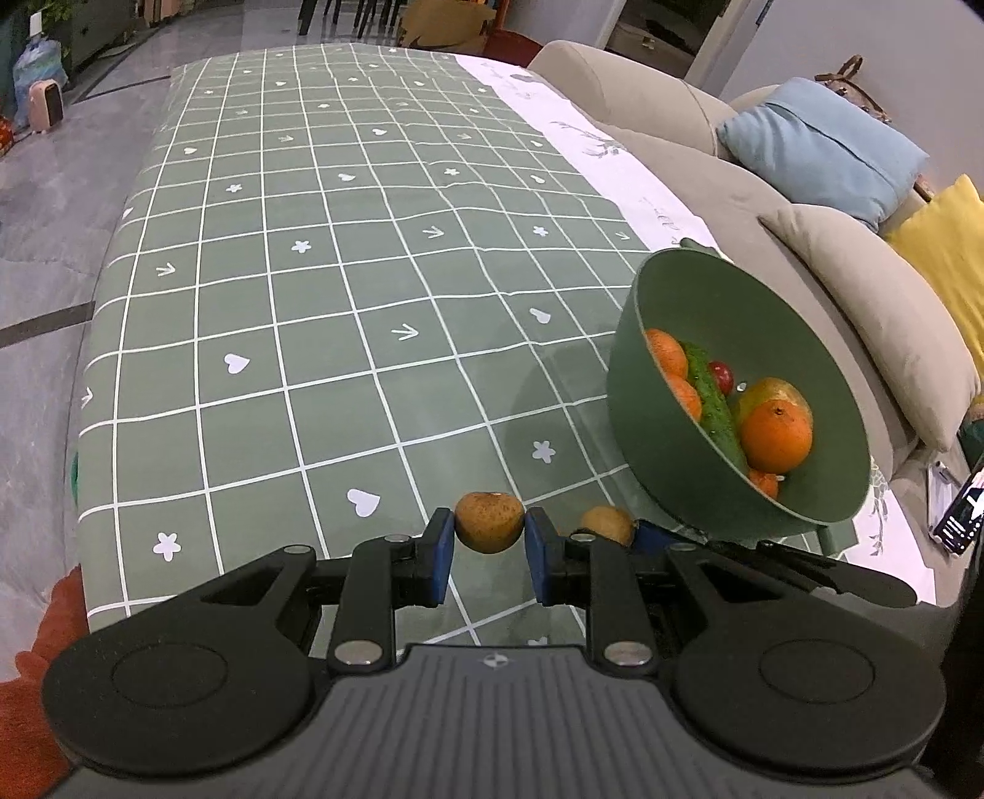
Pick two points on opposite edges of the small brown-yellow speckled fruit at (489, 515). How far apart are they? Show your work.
Real size ~ 2.1 cm
Edges: (489, 492), (489, 554)
Size in pixels = 554 - 492 = 62 px
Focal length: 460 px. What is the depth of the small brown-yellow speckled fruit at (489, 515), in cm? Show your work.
Distance from the camera = focal length * real size / size in pixels = 460 * 2.1 / 62 = 15.6 cm
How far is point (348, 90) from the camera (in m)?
0.46
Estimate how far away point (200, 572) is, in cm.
16.2
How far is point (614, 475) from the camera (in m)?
0.26
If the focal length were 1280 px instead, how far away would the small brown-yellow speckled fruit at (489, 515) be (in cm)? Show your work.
Distance from the camera = focal length * real size / size in pixels = 1280 * 2.1 / 62 = 43.4 cm
